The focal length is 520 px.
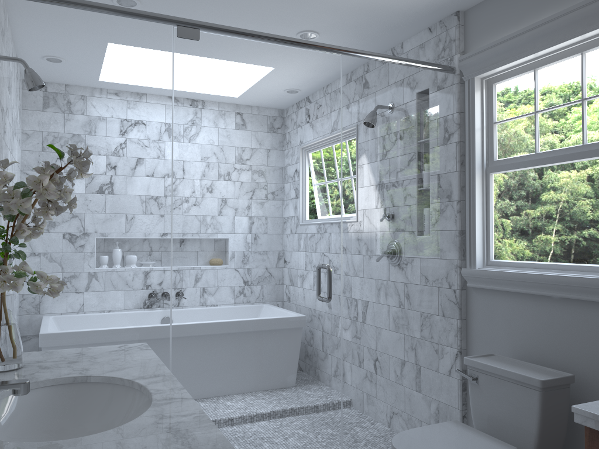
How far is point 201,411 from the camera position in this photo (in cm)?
123

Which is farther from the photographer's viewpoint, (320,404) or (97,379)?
(320,404)

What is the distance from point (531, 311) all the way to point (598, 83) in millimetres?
13596

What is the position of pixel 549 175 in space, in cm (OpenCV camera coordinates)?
(662, -129, 1372)

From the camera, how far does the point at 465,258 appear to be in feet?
9.29

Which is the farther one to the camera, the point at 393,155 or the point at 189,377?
the point at 393,155

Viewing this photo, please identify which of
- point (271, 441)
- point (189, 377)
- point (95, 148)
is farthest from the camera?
point (95, 148)

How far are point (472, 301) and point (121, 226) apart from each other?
4.58 m

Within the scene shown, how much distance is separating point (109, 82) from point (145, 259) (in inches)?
97.1

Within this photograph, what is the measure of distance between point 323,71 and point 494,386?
5.53 metres

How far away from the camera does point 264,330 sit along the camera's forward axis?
5430mm

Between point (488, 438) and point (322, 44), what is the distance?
6.31 ft

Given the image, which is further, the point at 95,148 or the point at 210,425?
the point at 95,148

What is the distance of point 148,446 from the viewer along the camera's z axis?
1.02 m

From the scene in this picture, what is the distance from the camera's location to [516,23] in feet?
8.34

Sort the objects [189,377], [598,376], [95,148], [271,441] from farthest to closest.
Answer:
1. [95,148]
2. [189,377]
3. [271,441]
4. [598,376]

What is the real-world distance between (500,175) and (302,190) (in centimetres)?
950

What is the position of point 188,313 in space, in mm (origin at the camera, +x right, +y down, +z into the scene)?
(-1266, 1007, 5895)

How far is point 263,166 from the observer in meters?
7.12

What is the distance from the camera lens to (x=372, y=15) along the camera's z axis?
2924 millimetres

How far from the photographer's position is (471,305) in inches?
110

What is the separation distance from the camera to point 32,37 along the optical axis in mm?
6173

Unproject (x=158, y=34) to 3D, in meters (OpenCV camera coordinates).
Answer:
(-1.71, -2.30, 6.28)
